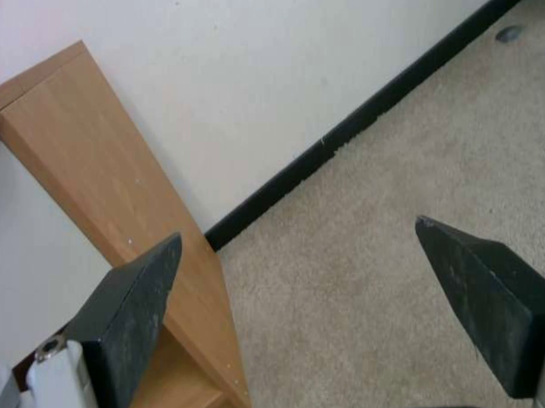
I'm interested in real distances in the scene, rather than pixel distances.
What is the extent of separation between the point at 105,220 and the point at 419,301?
467 mm

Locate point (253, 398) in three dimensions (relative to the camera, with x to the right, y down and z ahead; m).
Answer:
(-0.032, 0.251, 0.493)

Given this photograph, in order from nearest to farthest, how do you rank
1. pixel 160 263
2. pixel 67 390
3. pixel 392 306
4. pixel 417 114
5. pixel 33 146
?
pixel 67 390
pixel 160 263
pixel 33 146
pixel 392 306
pixel 417 114

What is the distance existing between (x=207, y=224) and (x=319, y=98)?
0.392 metres

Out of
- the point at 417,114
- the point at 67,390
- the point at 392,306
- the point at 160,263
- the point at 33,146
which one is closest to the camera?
the point at 67,390

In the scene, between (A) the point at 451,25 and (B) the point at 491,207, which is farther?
(A) the point at 451,25

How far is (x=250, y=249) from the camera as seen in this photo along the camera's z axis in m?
0.723

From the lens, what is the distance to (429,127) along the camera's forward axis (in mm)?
702

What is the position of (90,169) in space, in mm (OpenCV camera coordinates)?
(-214, -30, 341)

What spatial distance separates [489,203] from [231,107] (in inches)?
21.85

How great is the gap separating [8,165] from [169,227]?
27.0 cm

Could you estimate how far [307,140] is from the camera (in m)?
0.807

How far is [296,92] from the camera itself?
2.444 ft

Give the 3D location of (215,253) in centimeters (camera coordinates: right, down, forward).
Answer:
(-14.8, 9.5, 75.0)

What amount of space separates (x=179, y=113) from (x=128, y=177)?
252 millimetres

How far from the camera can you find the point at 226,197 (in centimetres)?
76.8

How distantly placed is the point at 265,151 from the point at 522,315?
0.716m

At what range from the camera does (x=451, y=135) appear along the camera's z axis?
65.8 centimetres

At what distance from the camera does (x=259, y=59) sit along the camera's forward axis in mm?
682

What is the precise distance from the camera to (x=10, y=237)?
0.281m

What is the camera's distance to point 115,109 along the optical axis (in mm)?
524

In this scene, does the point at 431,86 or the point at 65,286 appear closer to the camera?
the point at 65,286
